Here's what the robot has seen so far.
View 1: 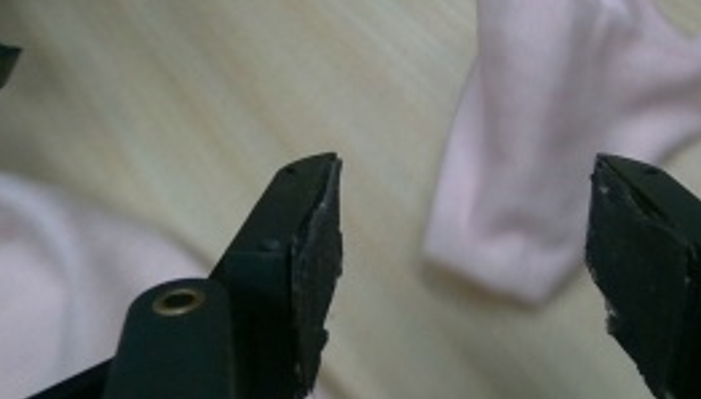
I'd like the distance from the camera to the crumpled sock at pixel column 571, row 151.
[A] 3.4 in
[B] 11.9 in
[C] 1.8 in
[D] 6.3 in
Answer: D
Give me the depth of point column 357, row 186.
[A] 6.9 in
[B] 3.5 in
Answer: A
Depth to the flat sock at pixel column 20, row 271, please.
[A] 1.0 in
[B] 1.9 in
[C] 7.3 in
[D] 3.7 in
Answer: C
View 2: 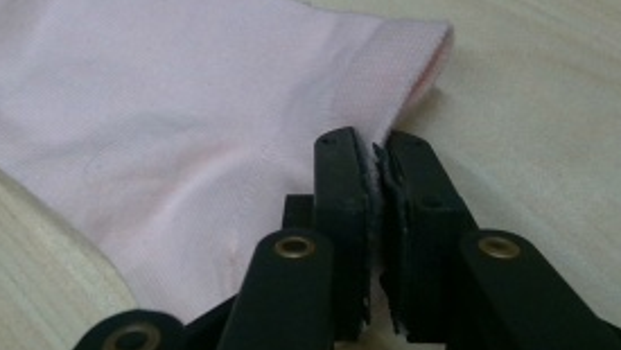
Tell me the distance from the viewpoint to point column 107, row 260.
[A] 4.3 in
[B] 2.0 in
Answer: A
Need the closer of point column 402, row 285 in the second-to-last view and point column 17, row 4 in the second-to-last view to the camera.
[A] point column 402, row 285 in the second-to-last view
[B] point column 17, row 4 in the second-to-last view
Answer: A
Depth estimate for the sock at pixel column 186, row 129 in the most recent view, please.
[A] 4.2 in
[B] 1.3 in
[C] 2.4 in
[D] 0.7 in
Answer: A
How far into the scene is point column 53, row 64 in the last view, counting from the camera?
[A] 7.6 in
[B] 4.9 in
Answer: B
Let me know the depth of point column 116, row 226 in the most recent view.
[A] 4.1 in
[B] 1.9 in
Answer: A
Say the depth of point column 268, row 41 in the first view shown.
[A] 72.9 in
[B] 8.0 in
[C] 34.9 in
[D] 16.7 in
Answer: B
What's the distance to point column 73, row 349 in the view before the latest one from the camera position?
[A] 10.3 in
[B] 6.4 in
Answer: B
